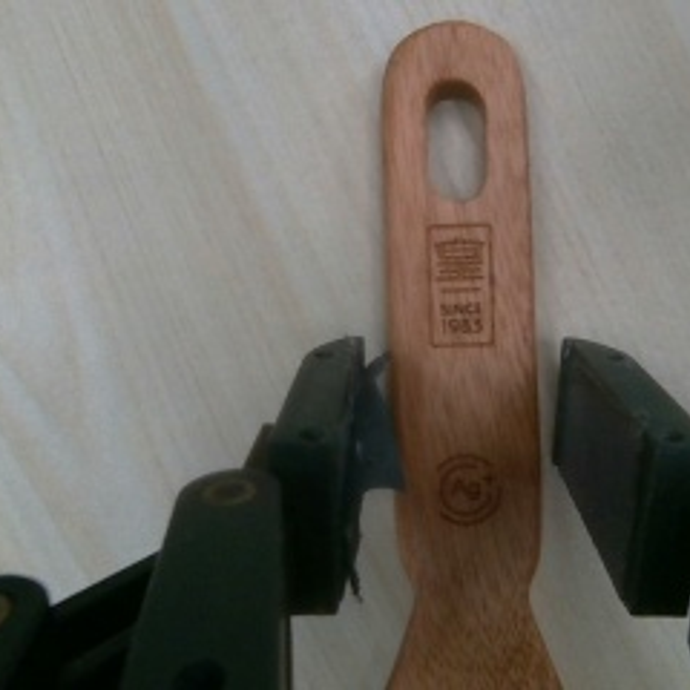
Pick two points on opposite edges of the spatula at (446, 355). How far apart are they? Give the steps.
Actual span ≈ 2.3 cm
Opposite edges: (392, 356), (533, 354)
Apparent span = √((533 − 392)² + (356 − 354)²) = 141 px
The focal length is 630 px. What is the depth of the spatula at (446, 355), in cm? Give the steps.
Depth = focal length × actual span / apparent span = 630 × 2.3 / 141 = 10.3 cm
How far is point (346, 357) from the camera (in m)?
0.09
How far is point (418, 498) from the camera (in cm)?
10.5
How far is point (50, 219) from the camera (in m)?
0.11
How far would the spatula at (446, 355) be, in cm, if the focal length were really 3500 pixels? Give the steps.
Depth = focal length × actual span / apparent span = 3500 × 2.3 / 141 = 57.1 cm
